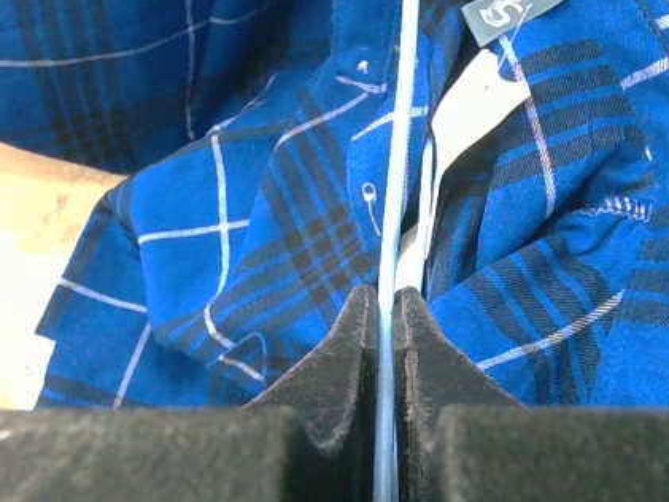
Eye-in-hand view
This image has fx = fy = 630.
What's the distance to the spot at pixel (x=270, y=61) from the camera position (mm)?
388 mm
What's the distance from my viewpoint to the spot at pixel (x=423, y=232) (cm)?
21 cm
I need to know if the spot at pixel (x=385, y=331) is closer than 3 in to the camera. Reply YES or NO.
NO
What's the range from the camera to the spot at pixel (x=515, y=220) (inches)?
8 in
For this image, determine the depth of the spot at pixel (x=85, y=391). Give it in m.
0.32 m
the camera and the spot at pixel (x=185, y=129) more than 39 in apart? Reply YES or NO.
NO
